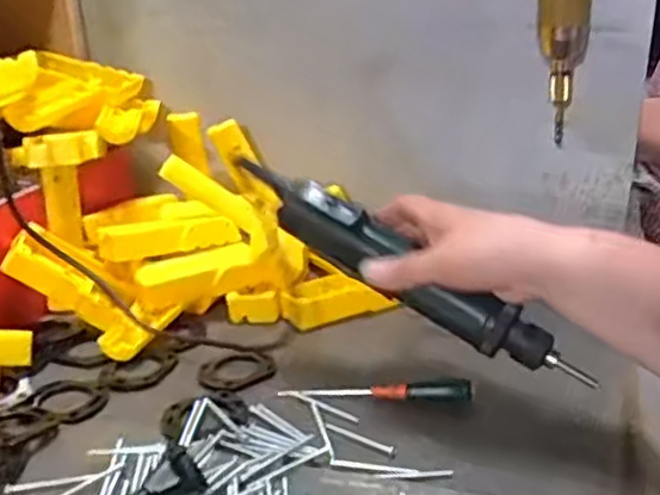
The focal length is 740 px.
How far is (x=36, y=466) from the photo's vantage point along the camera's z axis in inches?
18.84

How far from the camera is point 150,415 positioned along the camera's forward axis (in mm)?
535

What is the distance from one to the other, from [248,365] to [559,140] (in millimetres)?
339

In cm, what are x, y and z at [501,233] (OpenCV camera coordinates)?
(10.5, -0.9, 43.9)

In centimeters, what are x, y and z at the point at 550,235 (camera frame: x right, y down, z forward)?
(13.3, -0.7, 43.1)

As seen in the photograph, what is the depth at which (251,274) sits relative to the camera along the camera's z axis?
644 millimetres

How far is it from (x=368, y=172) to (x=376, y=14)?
0.148 m

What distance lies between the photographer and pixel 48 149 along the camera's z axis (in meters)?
0.667

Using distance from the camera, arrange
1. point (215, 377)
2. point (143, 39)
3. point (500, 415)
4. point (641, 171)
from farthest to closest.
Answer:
point (641, 171)
point (143, 39)
point (215, 377)
point (500, 415)

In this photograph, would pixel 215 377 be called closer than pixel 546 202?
Yes

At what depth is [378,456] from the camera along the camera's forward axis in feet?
1.542

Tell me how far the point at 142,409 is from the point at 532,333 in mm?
281

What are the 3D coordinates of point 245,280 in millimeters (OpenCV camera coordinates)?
(-71, 30, 647)

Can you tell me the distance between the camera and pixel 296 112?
2.421 feet

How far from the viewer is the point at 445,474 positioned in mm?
450

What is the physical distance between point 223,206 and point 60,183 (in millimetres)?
138

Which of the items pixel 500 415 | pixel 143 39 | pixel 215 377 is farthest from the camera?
pixel 143 39

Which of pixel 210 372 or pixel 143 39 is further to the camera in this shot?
pixel 143 39

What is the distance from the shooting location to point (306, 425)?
19.95 inches

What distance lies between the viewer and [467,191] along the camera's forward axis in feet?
2.342

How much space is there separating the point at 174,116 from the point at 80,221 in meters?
0.154

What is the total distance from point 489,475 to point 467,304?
110mm

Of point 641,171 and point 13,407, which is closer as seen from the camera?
point 13,407
